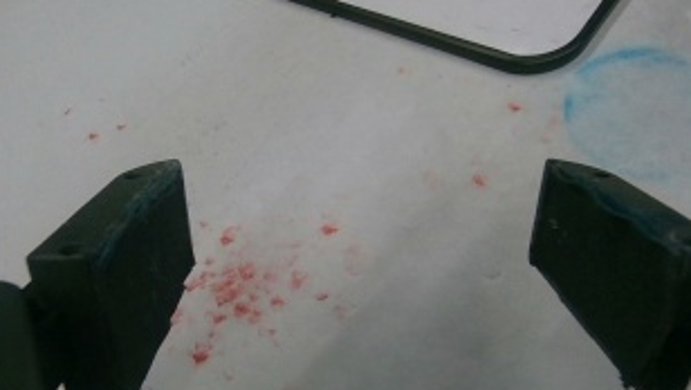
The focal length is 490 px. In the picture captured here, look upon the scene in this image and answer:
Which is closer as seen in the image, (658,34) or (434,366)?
(434,366)

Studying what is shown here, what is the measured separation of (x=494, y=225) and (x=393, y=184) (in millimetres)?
32

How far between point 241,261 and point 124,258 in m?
0.066

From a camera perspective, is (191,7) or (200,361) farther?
(191,7)

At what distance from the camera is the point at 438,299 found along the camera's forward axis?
0.125 m

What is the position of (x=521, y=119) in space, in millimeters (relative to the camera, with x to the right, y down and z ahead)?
(53, -23, 150)

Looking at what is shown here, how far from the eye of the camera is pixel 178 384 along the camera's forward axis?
0.128 m

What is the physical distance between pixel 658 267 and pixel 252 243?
0.348 ft

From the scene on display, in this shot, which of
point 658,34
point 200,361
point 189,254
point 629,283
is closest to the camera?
point 629,283

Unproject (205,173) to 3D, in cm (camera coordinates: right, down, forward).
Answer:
(-4.8, -0.7, 16.7)

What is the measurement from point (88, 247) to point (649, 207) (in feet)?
0.291

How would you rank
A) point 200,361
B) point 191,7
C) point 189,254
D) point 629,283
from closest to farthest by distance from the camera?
point 629,283 → point 189,254 → point 200,361 → point 191,7

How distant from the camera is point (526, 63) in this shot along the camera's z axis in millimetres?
156

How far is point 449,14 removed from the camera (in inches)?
6.97

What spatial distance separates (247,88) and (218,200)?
49 millimetres

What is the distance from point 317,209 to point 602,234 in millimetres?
84

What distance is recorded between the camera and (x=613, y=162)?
0.135m

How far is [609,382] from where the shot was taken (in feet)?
0.349

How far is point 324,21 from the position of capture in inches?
7.71

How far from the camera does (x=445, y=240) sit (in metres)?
0.134

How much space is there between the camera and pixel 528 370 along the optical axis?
0.111 meters

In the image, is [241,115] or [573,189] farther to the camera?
[241,115]

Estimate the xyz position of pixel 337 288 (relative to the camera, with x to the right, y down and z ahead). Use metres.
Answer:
(-0.002, 0.026, 0.133)
